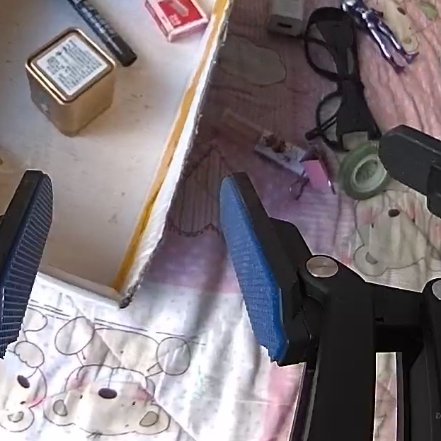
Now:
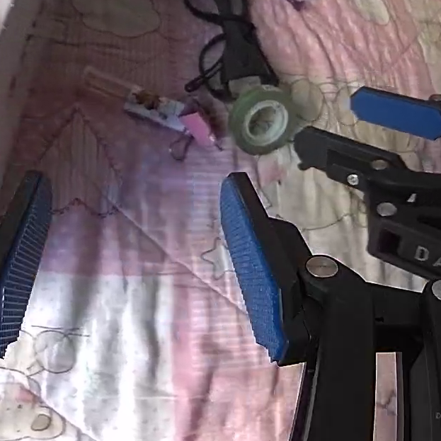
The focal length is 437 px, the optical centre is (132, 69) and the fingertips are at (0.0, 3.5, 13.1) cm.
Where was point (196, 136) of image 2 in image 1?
[312, 179]
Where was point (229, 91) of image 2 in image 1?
[342, 143]
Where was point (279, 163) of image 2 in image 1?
[373, 208]
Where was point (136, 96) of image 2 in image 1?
[266, 140]
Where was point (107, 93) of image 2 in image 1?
[240, 134]
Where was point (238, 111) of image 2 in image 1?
[350, 162]
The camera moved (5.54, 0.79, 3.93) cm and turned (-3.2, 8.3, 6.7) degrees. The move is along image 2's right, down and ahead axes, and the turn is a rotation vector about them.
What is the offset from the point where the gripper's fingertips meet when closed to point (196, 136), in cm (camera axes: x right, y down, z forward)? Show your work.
Match in image 1: (312, 179)
Lens distortion: too large to triangulate
Estimated depth ~ 28.3 cm
Right of the camera = (x - centre x) * depth / focal length = (196 - 132) * 28.3 / 437 = 4.1 cm
Down from the camera = (y - centre y) * depth / focal length = (136 - 69) * 28.3 / 437 = 4.3 cm
Offset = (right, down, depth) - fingertips = (4.1, 4.3, 28.3) - (0.0, 3.5, 13.1) = (4.1, 0.8, 15.2) cm
Would closing now pinch that exact spot? no
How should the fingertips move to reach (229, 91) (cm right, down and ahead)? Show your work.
Match in image 1: (342, 143)
Lens distortion: too large to triangulate
Estimated depth ~ 29.5 cm
Right of the camera ~ 6.7 cm
Down from the camera ~ 1.5 cm
Offset = (right, down, depth) - fingertips = (6.7, 1.5, 29.5) - (0.0, 3.5, 13.1) = (6.7, -2.0, 16.4) cm
Would closing now pinch that exact spot? no
